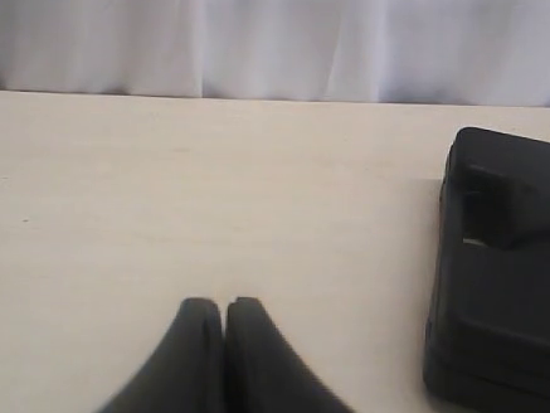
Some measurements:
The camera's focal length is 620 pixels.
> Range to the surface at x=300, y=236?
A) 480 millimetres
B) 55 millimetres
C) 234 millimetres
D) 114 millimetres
A
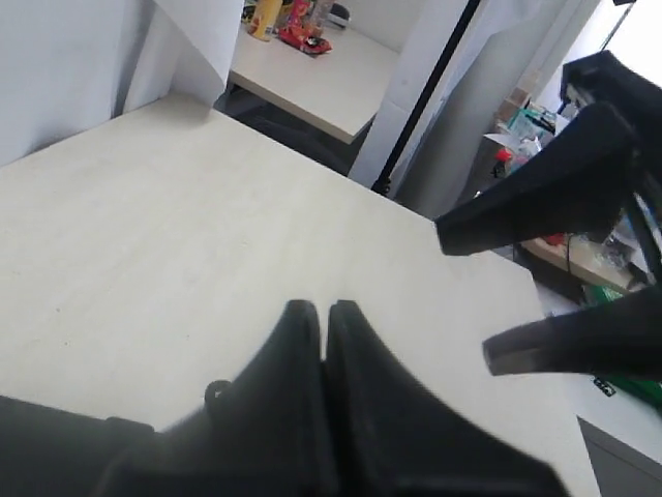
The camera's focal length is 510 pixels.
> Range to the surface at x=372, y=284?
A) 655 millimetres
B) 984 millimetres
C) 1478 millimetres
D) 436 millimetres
A
